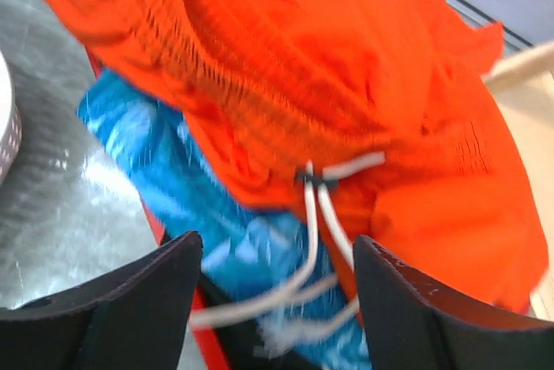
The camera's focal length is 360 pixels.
Sliding the orange fabric at (287,72) over to the blue garment at (254,249) would move it in the image in this vertical direction: down.
The correct sideways move for the gripper to avoid the blue garment at (254,249) is to the right.
